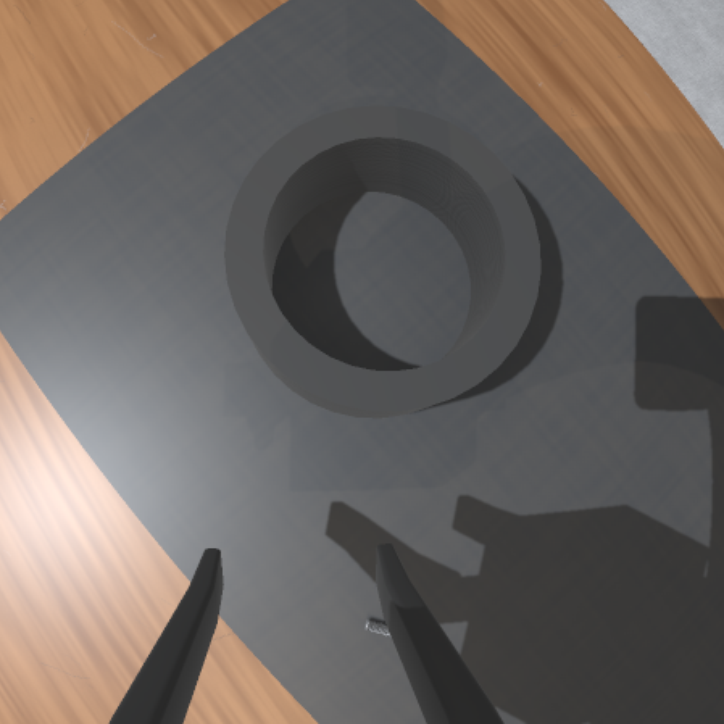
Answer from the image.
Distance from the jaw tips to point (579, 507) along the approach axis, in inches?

2.5 in

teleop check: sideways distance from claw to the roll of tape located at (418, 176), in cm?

right: 4.4 cm

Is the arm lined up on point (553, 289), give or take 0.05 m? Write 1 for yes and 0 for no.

0

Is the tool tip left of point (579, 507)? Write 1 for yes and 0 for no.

1

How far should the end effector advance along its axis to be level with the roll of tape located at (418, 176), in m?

0.089 m

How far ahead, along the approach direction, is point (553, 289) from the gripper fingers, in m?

0.095 m

